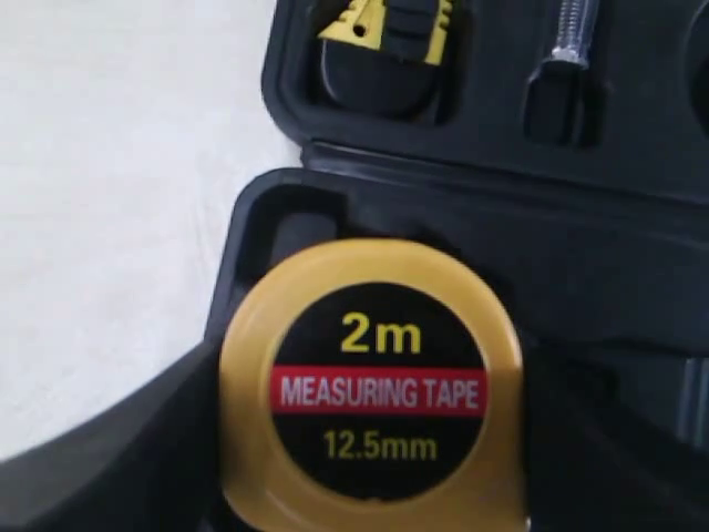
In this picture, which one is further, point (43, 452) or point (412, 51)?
point (412, 51)

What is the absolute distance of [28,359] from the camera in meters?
0.160

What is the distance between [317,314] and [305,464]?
0.036m

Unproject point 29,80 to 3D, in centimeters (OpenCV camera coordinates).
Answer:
(-9.9, -5.0, 16.9)

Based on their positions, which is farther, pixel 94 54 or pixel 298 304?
pixel 94 54

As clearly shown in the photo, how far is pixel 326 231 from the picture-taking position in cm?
14.2

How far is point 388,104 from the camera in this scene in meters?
0.151

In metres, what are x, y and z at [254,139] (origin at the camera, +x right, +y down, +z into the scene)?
(-0.030, -0.032, 0.167)

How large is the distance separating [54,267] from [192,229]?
42 mm

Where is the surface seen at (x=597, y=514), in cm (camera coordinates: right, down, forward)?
(3.6, 4.0, 8.0)

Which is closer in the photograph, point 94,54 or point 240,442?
point 240,442

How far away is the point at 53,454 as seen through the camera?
0.073 metres

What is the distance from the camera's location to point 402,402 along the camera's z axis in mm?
89

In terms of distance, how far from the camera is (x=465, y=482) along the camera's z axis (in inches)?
2.56

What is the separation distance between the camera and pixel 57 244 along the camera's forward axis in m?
0.164

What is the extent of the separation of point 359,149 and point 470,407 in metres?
0.072

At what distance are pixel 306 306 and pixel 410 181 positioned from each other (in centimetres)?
5.3

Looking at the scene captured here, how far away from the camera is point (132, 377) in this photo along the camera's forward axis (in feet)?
0.523

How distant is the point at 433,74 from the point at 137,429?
11.7cm

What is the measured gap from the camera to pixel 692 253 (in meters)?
0.137

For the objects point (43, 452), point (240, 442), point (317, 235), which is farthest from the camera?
point (317, 235)

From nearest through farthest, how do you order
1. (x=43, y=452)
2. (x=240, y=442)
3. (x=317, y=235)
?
(x=43, y=452) < (x=240, y=442) < (x=317, y=235)
